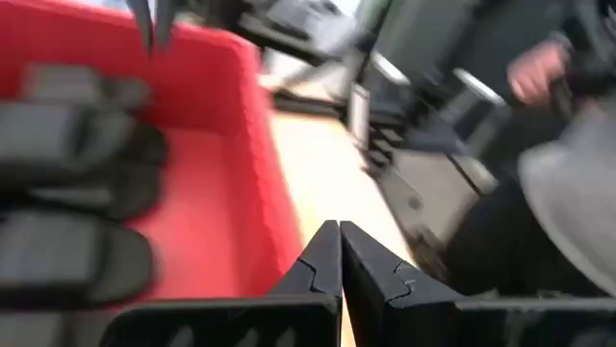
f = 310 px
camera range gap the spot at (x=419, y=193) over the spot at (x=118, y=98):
171.4 cm
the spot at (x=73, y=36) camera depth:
44.9 cm
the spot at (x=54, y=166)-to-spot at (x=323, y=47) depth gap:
65.5 cm
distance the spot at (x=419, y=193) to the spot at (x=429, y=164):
43.6 cm
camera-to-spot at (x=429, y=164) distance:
248.0 cm
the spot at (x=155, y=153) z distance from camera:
50.1 cm
